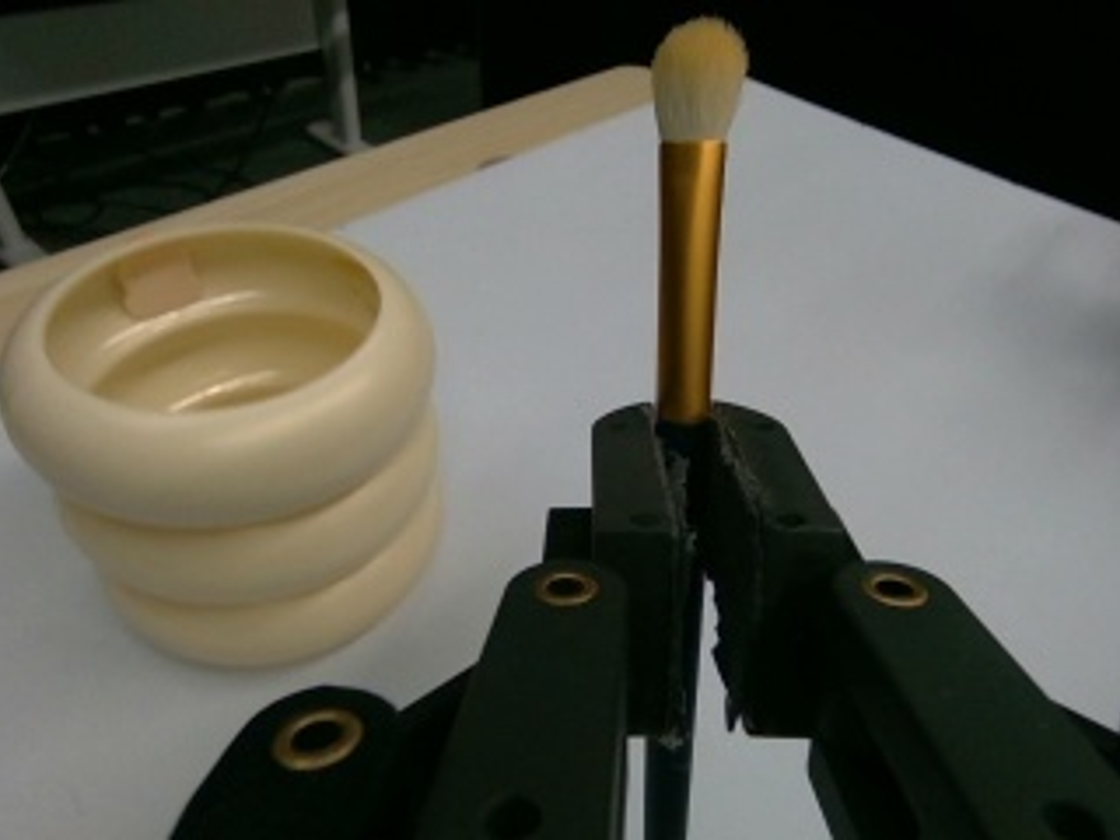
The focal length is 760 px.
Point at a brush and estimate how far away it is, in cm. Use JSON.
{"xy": [701, 61], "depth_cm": 8.9}
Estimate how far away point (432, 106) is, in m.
2.16
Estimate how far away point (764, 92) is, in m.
0.62
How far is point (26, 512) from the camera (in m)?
0.26
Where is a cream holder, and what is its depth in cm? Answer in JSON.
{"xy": [215, 365], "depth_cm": 24.6}
